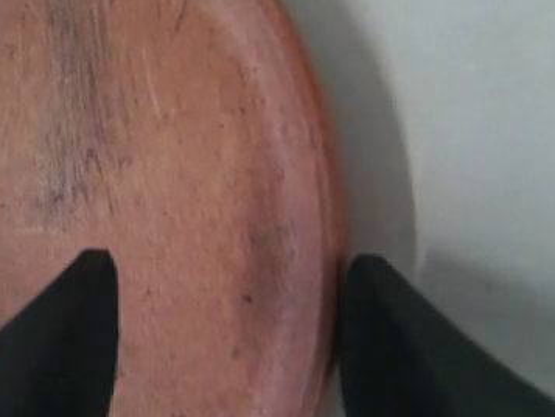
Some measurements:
In this image, the depth of the spot at pixel x=34, y=224 is roughly 19 cm.
The vector from the spot at pixel x=445, y=145 to the spot at pixel x=112, y=287 has a length of 6 cm.
In the depth comparison of the spot at pixel x=112, y=287 and the spot at pixel x=230, y=8, the closer one is the spot at pixel x=112, y=287.
The camera sees the spot at pixel x=78, y=413 at a depth of 9 cm.
The camera depth at the spot at pixel x=378, y=112 is 14 cm.
